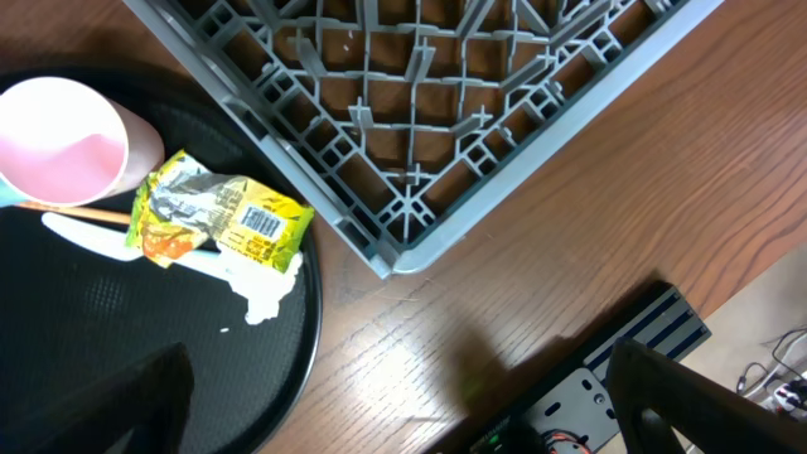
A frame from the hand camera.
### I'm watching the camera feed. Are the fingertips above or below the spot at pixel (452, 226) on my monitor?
The fingertips appear below the spot at pixel (452, 226) in the camera image.

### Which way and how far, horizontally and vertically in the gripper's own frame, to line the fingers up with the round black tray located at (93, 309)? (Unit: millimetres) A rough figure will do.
Go 257 mm to the left and 134 mm down.

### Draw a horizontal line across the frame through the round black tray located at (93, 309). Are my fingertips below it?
Yes.

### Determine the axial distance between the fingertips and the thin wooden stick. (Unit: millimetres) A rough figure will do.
Something like 224 mm.

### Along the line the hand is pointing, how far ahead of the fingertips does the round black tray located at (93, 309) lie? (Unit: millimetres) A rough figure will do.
204 mm forward.

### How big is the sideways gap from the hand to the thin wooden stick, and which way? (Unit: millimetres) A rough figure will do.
Looks like 248 mm to the left.

